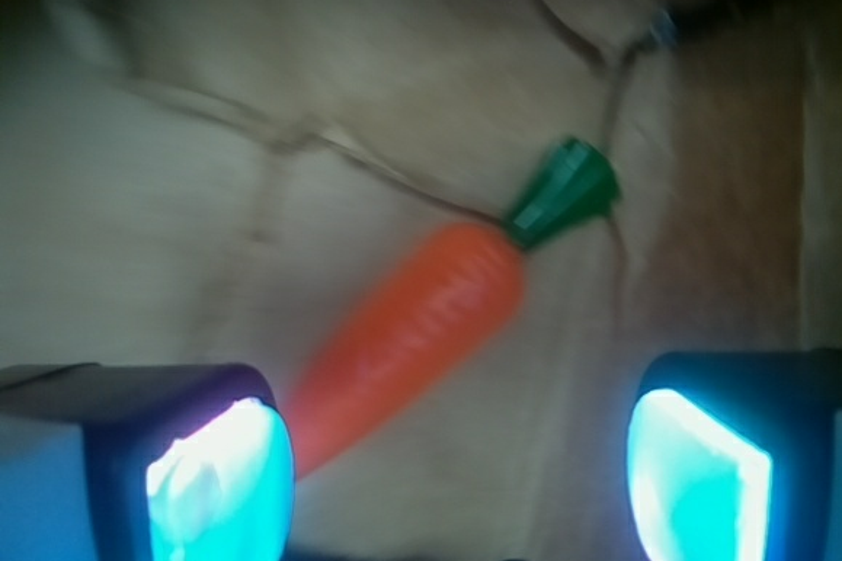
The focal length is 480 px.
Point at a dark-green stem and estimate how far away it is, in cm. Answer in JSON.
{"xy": [564, 189], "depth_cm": 12.8}
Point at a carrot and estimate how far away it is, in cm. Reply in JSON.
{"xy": [431, 323], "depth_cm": 12.1}
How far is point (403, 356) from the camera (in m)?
0.120
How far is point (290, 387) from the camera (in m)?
0.124
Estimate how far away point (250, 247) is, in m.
0.123
